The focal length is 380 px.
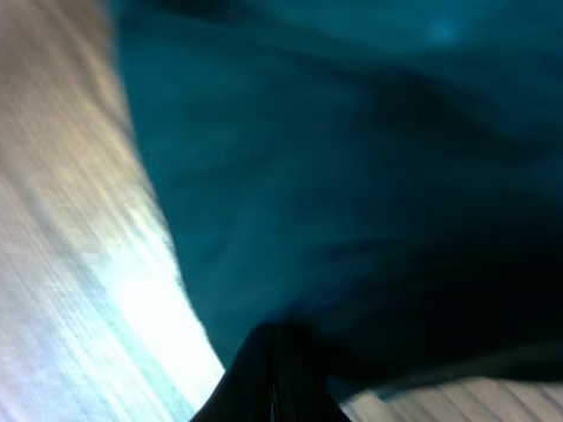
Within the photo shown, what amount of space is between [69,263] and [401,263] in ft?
0.487

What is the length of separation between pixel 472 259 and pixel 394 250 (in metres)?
0.025

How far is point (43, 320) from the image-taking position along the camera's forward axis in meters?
0.185

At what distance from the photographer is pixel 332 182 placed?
140 mm

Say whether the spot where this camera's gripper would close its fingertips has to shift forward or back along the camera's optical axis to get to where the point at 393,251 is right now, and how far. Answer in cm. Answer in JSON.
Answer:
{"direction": "forward", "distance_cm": 4.0}

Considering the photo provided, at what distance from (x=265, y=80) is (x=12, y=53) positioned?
129mm

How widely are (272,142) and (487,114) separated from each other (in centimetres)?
7.3

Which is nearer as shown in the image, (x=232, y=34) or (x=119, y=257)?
(x=232, y=34)

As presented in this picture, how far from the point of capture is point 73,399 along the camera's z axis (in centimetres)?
18.3

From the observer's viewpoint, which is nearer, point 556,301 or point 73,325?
point 556,301

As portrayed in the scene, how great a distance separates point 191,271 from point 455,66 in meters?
0.124

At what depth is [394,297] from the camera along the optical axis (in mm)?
135

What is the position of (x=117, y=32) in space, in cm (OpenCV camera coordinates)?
(-6.9, -7.6, 15.8)

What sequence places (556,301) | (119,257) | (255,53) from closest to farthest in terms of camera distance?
(556,301) → (255,53) → (119,257)

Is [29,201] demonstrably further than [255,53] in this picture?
Yes

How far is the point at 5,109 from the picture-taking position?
0.592 feet

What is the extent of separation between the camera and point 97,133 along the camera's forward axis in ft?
0.543

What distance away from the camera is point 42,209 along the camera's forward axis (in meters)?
0.178

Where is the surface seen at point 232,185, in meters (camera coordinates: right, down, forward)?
(-0.019, -0.010, 0.150)

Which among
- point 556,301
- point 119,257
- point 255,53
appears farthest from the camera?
point 119,257

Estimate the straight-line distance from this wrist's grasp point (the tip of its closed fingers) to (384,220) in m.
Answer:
0.064

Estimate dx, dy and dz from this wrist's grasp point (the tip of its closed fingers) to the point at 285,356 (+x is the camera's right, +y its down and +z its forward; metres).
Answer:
(0.004, -0.006, -0.020)

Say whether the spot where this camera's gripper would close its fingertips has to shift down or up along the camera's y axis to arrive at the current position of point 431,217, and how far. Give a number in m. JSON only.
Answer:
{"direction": "up", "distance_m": 0.032}

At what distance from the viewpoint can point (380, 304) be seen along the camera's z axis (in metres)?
0.137

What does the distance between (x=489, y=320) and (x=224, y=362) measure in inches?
3.96

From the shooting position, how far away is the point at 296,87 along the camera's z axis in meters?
0.141

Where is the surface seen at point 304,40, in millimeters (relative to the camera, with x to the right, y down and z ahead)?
(8, -62, 139)
